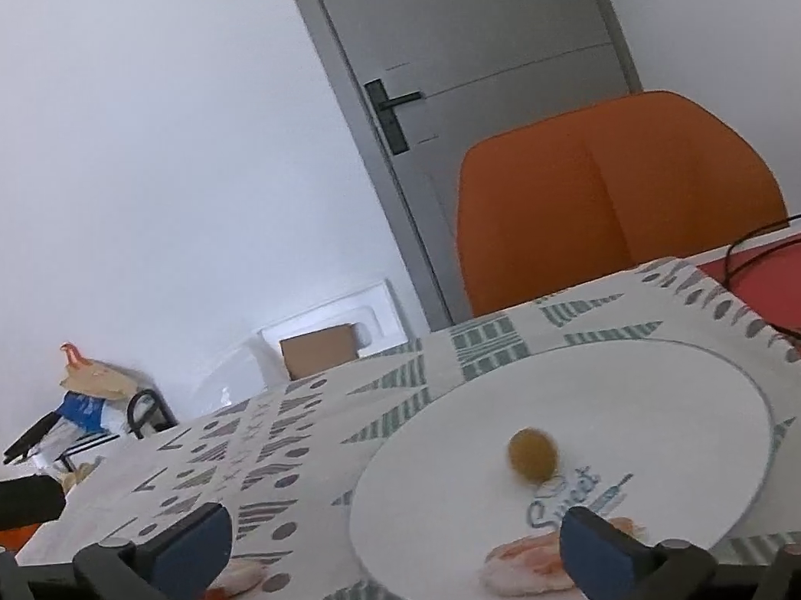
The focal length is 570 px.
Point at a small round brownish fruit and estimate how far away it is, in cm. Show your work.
Pixel: (531, 451)
Edge pixels: (516, 472), (551, 438)
Apparent size = √((551 − 516)² + (472 − 438)²) = 49 px
True size ≈ 2.5 cm
Depth = focal length × true size ÷ apparent size = 570 × 2.5 ÷ 49 = 29.1 cm
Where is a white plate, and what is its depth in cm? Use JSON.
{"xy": [667, 423], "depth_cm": 26.9}
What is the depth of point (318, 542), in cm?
32.1
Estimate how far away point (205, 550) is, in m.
0.116
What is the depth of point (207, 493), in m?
0.423
